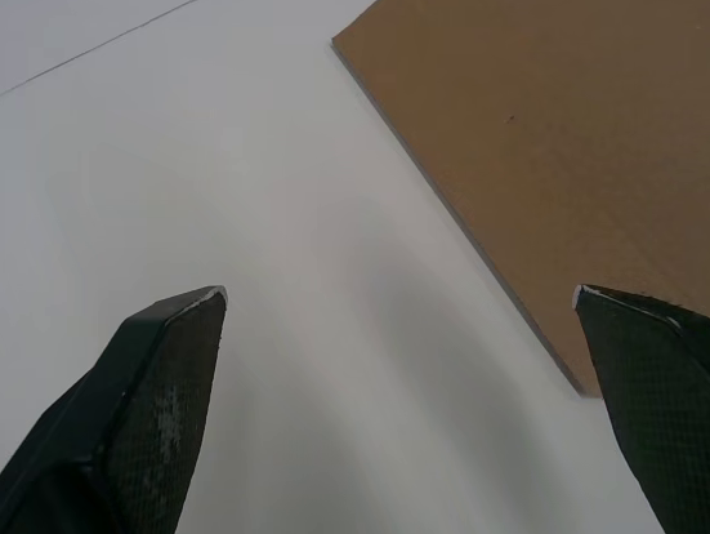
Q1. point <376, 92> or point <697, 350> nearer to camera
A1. Point <697, 350>.

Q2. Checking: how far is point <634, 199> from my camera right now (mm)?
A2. The depth is 164 millimetres.

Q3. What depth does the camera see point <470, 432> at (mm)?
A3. 141 millimetres or so.

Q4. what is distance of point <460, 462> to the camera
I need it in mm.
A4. Roughly 138 millimetres from the viewpoint.

